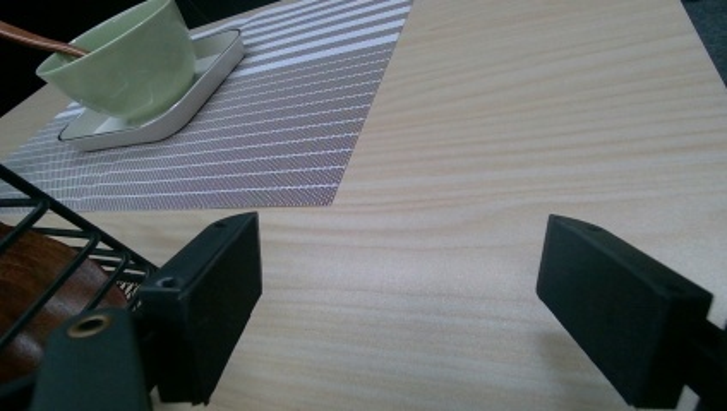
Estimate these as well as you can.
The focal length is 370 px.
**Question:** If you stretched a string from the spot at pixel column 683, row 290 straight to the spot at pixel column 360, row 326, how long would it be? Report lengths in cm. Reply in plain English.
**Answer:** Roughly 9.1 centimetres in a straight line.

**Question:** Need depth of the spot at pixel column 592, row 23 from the camera. Report lengths in cm. Reply in plain English.
**Answer:** Approximately 18.8 centimetres.

**Question:** Determine the distance from the spot at pixel column 592, row 23 to the spot at pixel column 117, row 28. Report lengths in cm. Reply in plain English.
**Answer:** Around 38.8 centimetres.

**Question:** What's the distance from my viewpoint to the spot at pixel column 360, row 326? Report lengths in cm. Reply in plain English.
**Answer:** 12.9 centimetres or so.

**Question:** Depth to the spot at pixel column 683, row 290, please. Report lengths in cm. Reply in plain English.
**Answer:** Maybe 6.2 centimetres.

**Question:** Which is the far one, the spot at pixel column 261, row 374 or the spot at pixel column 117, row 28? Reply in plain English.
**Answer:** It's the spot at pixel column 117, row 28.

**Question:** Which one is less deep in the scene, the spot at pixel column 110, row 151 or the spot at pixel column 549, row 77? Reply in plain English.
**Answer:** That's the spot at pixel column 549, row 77.

